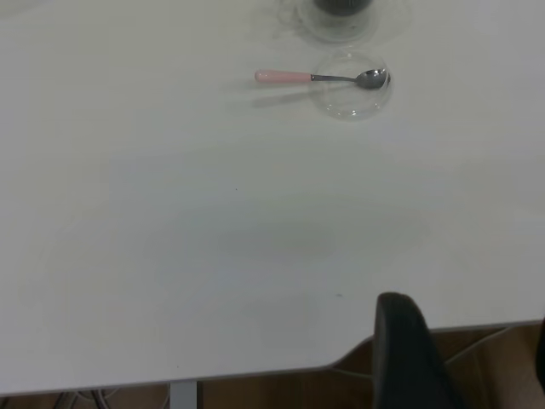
The z-distance from the camera to point (142, 361) is 45.9 cm.
The camera is separated from point (62, 115) by 56.8 cm.
Between point (207, 96) and point (255, 294), the one more in the foreground is point (255, 294).
Point (315, 302) is at a depth of 47.5 cm.
From the look of it, point (101, 80) is 58.5 cm from the camera.
The Euclidean distance from point (62, 115) to point (226, 247) measures 24.0 cm.
From the look of it, point (226, 247) is 49.9 cm from the camera.
